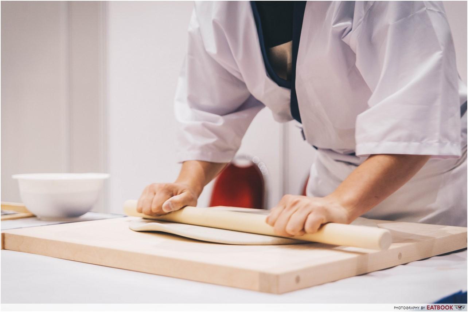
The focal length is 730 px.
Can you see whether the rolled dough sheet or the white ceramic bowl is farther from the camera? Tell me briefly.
That's the white ceramic bowl.
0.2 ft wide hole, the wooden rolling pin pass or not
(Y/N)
Y
